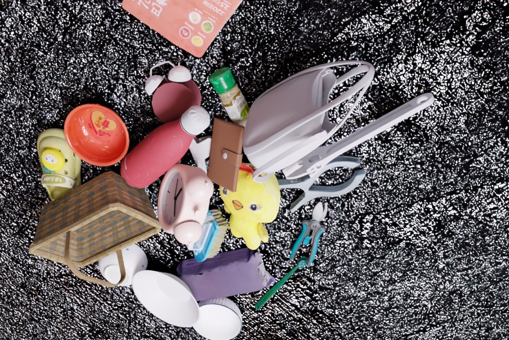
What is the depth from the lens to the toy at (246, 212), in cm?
97.0
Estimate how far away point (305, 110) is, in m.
0.740
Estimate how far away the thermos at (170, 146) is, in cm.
91.3
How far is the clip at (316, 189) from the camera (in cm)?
94.7
